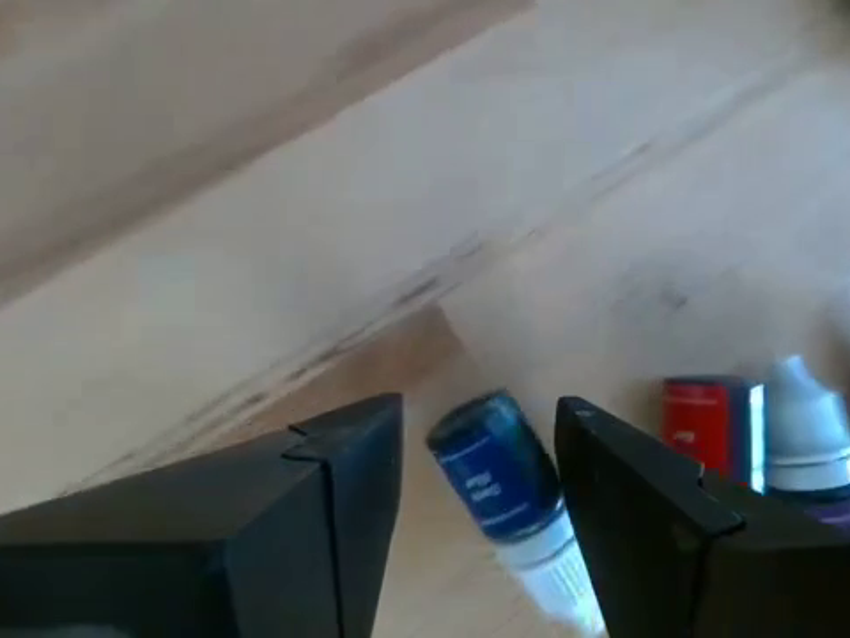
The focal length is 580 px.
left/right distance from the fingertips to the red-labelled bottle at <714, 426>
In meters, please. Reply in plain English.
Answer: I need to move sideways to line up with the red-labelled bottle at <714, 426>, and the move is 0.043 metres to the right.
What's the spacing between the jaw tips and the dark blue bottle at <491, 470>? In meters, please. Reply in plain English.
Answer: The dark blue bottle at <491, 470> is located 0.011 metres from the end effector's fingertips.
How far off is the red-labelled bottle at <714, 426> from whoever took this picture? In meters, please. Reply in plain English.
Answer: Measured from the camera, the red-labelled bottle at <714, 426> is 0.110 metres away.
